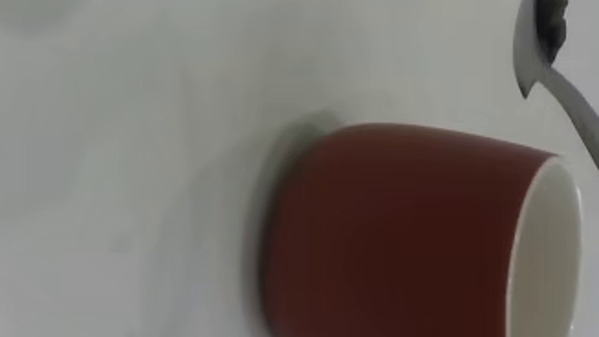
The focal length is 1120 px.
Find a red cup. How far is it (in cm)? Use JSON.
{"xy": [420, 260], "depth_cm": 33.8}
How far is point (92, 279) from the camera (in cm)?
30.4
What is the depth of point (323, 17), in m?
0.404
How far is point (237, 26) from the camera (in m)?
0.356
